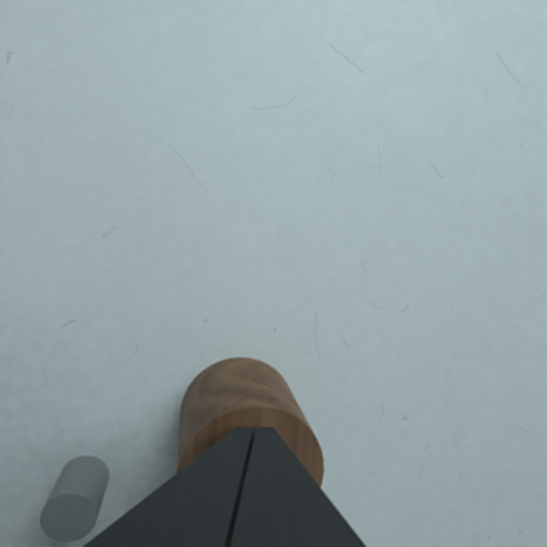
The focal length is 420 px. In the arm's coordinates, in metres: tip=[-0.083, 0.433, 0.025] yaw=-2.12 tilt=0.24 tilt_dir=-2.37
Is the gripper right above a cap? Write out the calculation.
Cap: at (75, 499)
Going straight down, the gripper lands at: (254, 448)
Error right in the picture ≈ -0.055 m
Error up in the picture ≈ -0.023 m
Picture right, in the arm's axes = (cos(yaw), sin(yaw)) = (cos(-2.12), sin(-2.12)) = (-0.522, -0.853)
Picture up, in the arm's axes = (-sin(yaw), cos(yaw)) = (0.853, -0.522)
Move = error right × picture right + error up × picture up = -0.055 × (-0.522, -0.853) + (-0.023) × (0.853, -0.522) = (0.009, 0.059) m
Target = tip + move = (-0.083, 0.433) + (0.009, 0.059) = (-0.074, 0.492) m
Length of the move = √(0.009² + 0.059²) = 0.060 m
Lined up (within 0.02 m)? 0.060 ≥ 0.02, so no
